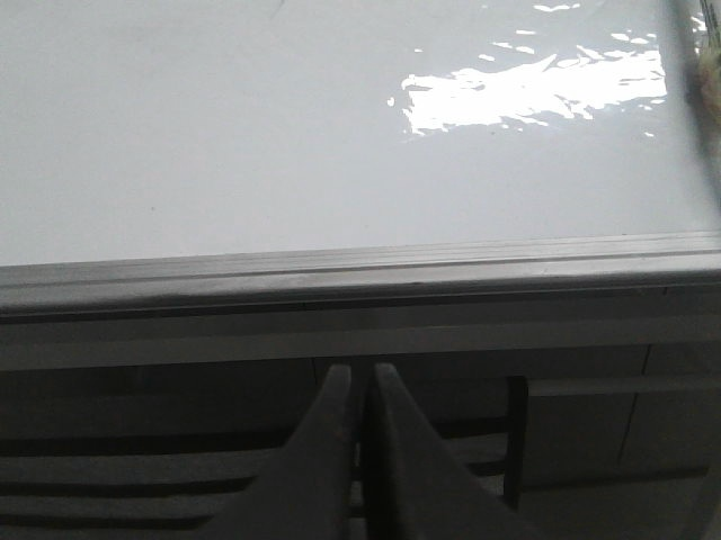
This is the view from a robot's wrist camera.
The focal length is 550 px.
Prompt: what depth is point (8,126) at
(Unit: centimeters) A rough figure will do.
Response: It's about 27 cm away.

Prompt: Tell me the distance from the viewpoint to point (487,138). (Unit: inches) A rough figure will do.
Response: Depth: 10 in.

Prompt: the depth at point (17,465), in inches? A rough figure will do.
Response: 15 in from the camera.

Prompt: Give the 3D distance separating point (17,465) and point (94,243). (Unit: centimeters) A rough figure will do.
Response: Around 21 cm.

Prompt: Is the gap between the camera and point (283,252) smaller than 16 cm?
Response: no

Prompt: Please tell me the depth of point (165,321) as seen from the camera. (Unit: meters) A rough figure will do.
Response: 0.25 m or so.

